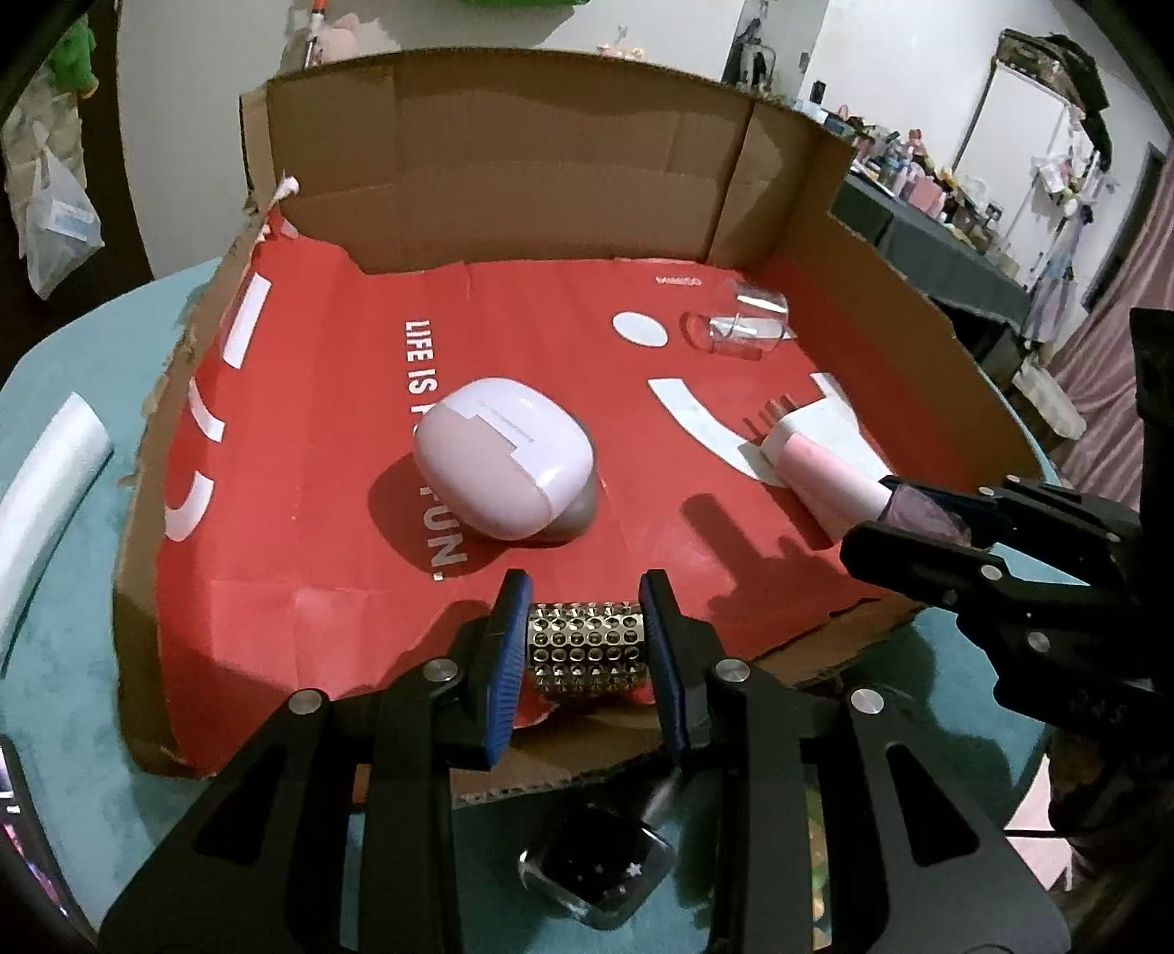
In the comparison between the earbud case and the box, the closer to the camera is the earbud case.
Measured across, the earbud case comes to 4.6 cm.
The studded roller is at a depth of 10.3 cm.
